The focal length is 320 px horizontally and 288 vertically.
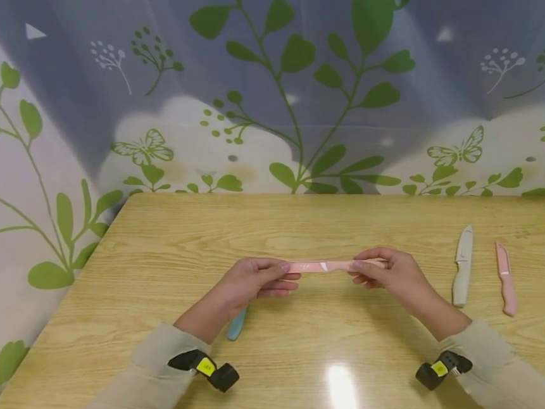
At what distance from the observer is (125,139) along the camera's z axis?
667 millimetres

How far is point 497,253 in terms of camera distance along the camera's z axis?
0.545m

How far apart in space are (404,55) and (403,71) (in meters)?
0.025

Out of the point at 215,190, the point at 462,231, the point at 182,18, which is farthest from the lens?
the point at 215,190

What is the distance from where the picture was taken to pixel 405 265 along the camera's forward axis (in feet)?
1.372

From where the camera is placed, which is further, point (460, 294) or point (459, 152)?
point (459, 152)

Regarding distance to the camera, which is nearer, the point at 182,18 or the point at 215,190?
the point at 182,18

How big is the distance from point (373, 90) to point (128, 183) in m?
0.549

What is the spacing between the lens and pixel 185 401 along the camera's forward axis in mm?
429

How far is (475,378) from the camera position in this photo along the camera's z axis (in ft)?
1.057

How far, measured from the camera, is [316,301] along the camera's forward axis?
51.6 cm

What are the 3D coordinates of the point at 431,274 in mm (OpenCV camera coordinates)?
(281, 137, 528)

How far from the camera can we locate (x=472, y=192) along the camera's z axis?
0.664 metres

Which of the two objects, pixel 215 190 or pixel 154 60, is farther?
pixel 215 190

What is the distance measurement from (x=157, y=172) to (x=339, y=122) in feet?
1.334

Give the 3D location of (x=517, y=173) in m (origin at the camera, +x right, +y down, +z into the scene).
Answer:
(0.517, -0.073, 0.609)

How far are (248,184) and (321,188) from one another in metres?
0.160

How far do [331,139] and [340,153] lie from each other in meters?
0.043

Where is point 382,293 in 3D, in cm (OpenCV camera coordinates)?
(18.4, 16.5, 51.0)

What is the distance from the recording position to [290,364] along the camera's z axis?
1.454 ft

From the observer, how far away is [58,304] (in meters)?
0.567

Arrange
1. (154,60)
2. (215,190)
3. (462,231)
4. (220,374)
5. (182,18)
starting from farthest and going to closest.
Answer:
(215,190) → (462,231) → (154,60) → (182,18) → (220,374)

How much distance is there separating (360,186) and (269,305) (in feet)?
1.138
